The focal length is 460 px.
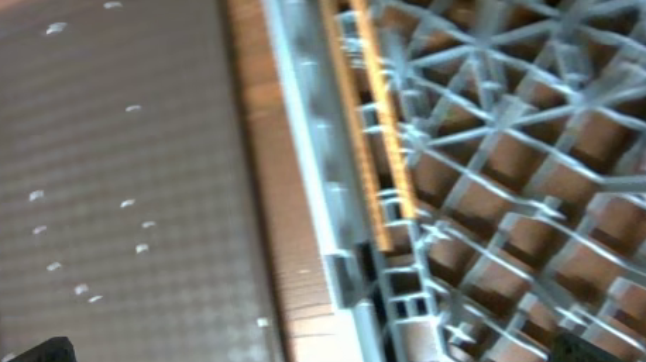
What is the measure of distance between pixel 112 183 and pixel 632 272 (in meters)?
0.388

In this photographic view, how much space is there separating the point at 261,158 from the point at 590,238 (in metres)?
0.233

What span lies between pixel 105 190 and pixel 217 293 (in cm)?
13.5

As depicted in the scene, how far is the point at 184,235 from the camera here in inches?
14.55

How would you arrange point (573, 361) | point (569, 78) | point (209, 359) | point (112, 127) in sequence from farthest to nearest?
point (112, 127), point (209, 359), point (569, 78), point (573, 361)

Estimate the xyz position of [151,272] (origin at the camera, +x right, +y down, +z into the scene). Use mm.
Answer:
(-144, 77, 377)

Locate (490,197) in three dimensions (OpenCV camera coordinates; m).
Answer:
(0.112, 0.012, 0.310)

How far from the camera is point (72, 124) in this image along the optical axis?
39.9 cm

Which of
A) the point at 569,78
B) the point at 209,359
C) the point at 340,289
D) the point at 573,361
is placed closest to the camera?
the point at 573,361

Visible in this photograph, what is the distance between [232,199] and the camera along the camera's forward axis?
1.180 ft

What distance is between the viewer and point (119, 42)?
0.388 meters

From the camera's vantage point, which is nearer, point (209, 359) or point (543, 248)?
point (543, 248)

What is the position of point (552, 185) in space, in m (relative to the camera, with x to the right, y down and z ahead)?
(0.150, 0.003, 0.302)

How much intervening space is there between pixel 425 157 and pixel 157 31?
240mm

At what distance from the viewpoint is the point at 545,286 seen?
0.936ft

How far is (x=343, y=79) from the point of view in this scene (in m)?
0.320

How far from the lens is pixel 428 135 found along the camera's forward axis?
0.313m

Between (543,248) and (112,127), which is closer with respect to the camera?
(543,248)

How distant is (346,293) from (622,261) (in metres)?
0.176

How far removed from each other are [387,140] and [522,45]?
104 millimetres

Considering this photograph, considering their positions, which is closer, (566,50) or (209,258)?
(566,50)

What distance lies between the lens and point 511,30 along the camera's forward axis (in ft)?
0.993

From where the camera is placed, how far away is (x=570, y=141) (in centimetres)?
29.5
